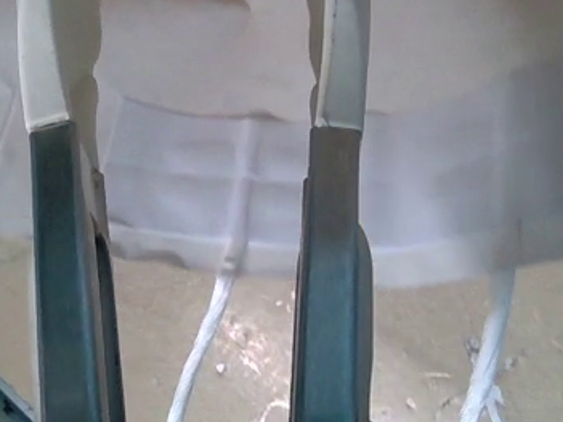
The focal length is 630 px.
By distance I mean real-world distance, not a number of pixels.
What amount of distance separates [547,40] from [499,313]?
9.6 centimetres

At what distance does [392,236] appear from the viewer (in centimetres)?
24.7

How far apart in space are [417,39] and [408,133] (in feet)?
0.113

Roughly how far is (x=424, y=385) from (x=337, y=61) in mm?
181

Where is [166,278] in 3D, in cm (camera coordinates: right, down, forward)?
(-5.4, 3.1, 28.7)

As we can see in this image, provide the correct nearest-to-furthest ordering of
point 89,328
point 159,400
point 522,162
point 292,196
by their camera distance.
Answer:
point 89,328, point 522,162, point 292,196, point 159,400

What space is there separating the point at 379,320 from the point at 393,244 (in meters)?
0.031

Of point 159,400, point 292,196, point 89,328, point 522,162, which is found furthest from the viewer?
point 159,400

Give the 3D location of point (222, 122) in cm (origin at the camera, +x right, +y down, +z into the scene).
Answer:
(-2.6, -3.7, 26.8)

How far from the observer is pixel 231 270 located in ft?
0.897

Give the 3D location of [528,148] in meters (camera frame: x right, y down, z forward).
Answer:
(0.085, -0.021, 0.232)

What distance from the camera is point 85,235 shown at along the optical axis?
83 millimetres

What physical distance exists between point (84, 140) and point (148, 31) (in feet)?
0.633

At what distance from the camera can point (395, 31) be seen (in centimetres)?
24.3

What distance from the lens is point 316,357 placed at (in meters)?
0.081

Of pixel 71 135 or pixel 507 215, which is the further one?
pixel 507 215

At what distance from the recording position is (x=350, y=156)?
91mm

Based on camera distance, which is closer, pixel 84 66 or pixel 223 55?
pixel 84 66

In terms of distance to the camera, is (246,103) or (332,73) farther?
(246,103)

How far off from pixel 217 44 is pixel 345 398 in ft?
0.688

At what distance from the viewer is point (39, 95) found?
8.8 cm

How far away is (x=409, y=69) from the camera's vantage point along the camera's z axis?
0.245m

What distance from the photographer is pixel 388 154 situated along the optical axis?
248mm
